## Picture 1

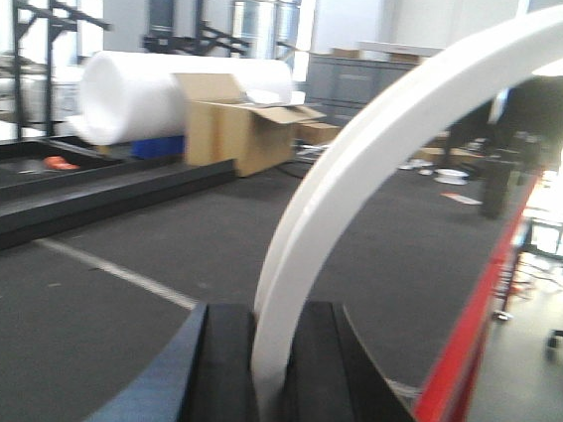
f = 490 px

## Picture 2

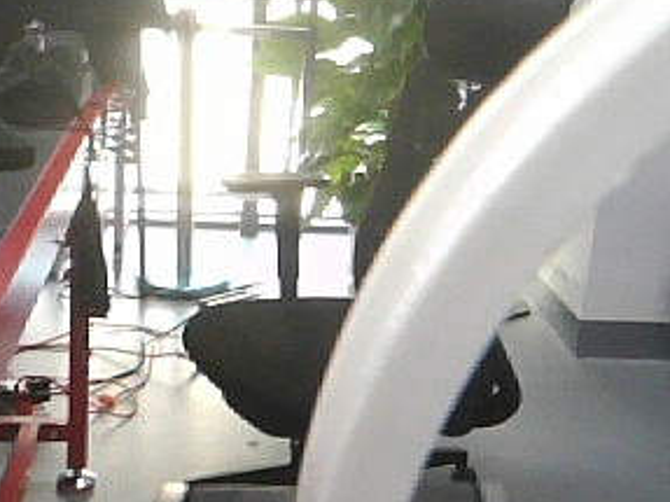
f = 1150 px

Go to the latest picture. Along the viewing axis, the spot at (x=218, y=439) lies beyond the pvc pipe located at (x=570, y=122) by 2388 millimeters.
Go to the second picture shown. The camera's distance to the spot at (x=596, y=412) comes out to 2816 millimeters.
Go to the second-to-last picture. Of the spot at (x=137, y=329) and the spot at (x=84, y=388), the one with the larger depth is the spot at (x=137, y=329).
